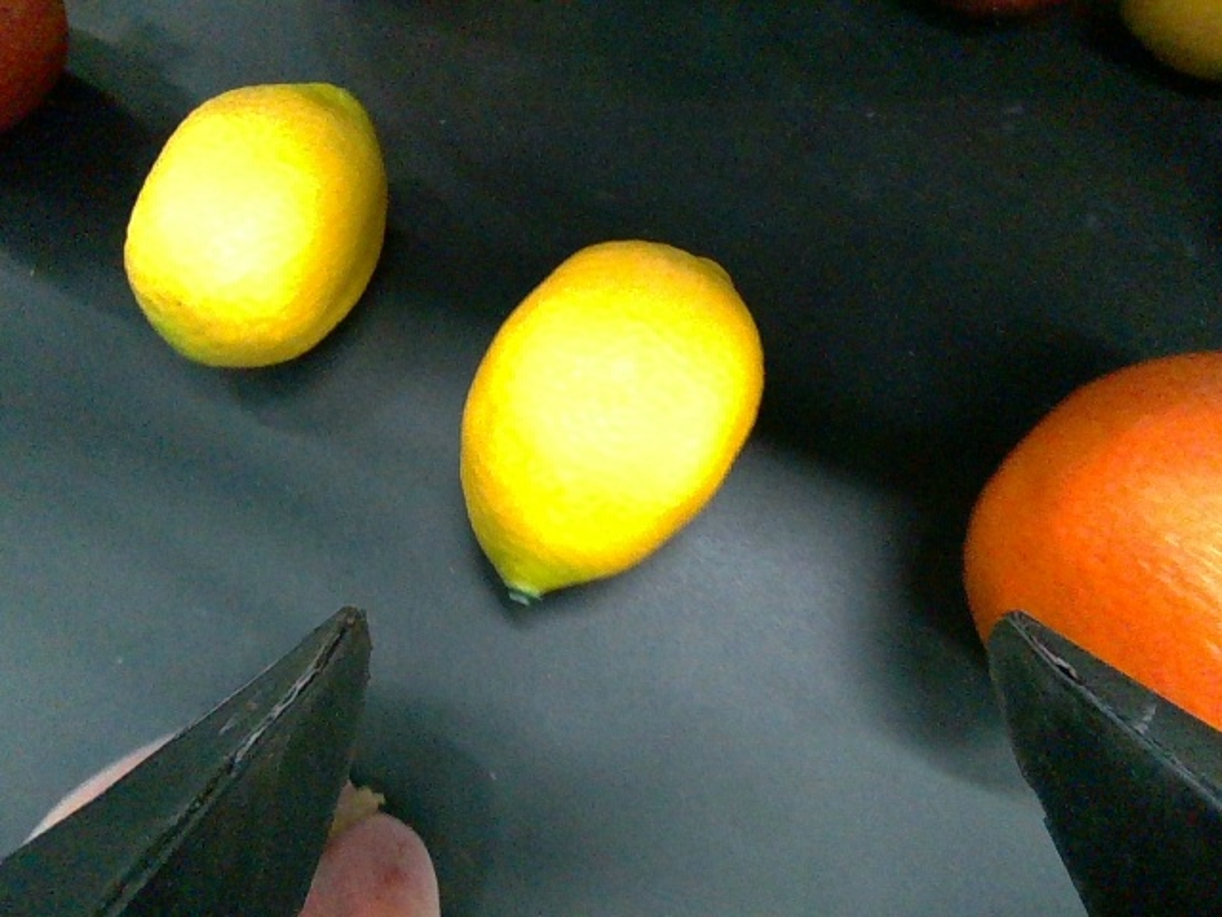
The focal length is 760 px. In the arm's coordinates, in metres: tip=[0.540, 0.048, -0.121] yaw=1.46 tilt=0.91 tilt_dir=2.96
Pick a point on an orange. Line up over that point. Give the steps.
Orange: pixel (1108, 537)
Spot straight below the gripper: (599, 702)
Gap right in the image ≈ 0.084 m
Gap up in the image ≈ 0.023 m
Image right, in the arm's axes = (cos(yaw), sin(yaw)) = (cos(1.46), sin(1.46)) = (0.111, 0.994)
Image up, in the arm's axes = (-sin(yaw), cos(yaw)) = (-0.994, 0.111)
Move = gap right × image right + gap up × image up = 0.084 × (0.111, 0.994) + 0.023 × (-0.994, 0.111) = (-0.014, 0.086) m
Target = tip + move = (0.540, 0.048) + (-0.014, 0.086) = (0.526, 0.134) m
Length of the move = √((-0.014)² + 0.086²) = 0.087 m
Lined up to begin with (within 0.02 m)? 0.087 ≥ 0.02, so no
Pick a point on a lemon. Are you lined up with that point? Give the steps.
Lemon: pixel (611, 409)
Spot straight below the gripper: (599, 702)
Gap right in the image ≈ -0.004 m
Gap up in the image ≈ 0.050 m
Image right, in the arm's axes = (cos(yaw), sin(yaw)) = (cos(1.46), sin(1.46)) = (0.111, 0.994)
Image up, in the arm's axes = (-sin(yaw), cos(yaw)) = (-0.994, 0.111)
Move = gap right × image right + gap up × image up = -0.004 × (0.111, 0.994) + 0.050 × (-0.994, 0.111) = (-0.050, 0.002) m
Target = tip + move = (0.540, 0.048) + (-0.050, 0.002) = (0.490, 0.050) m
Length of the move = √((-0.050)² + 0.002²) = 0.050 m
Lined up (within 0.02 m)? 0.050 ≥ 0.02, so no
